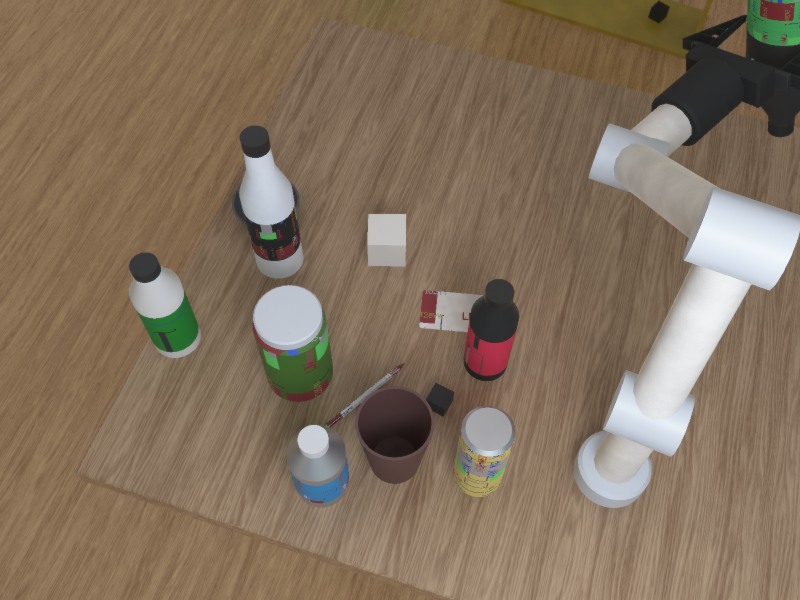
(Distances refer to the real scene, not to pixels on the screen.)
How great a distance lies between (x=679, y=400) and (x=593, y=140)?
540 millimetres

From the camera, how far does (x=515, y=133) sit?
1193mm

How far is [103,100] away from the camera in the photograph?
2283mm

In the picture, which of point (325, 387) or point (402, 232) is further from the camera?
point (402, 232)

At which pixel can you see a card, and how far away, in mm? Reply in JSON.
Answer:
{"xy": [446, 310], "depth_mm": 1045}

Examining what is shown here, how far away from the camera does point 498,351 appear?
3.062 feet

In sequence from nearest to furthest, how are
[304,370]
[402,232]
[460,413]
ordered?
[304,370] < [460,413] < [402,232]

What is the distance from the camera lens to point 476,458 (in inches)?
32.52

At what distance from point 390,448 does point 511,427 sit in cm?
17.8

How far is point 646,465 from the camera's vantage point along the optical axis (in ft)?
2.983

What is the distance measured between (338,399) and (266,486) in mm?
128

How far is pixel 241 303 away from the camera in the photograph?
3.443 feet

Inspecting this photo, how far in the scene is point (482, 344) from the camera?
3.032 ft

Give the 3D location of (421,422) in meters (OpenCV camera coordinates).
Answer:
(0.023, 0.129, 0.897)

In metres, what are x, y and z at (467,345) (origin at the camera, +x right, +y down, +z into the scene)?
(0.076, 0.052, 0.963)

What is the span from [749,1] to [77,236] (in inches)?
64.18

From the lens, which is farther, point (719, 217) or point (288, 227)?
point (288, 227)

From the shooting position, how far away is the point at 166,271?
916 mm

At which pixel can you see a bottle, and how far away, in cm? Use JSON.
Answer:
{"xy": [318, 465], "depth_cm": 83.8}
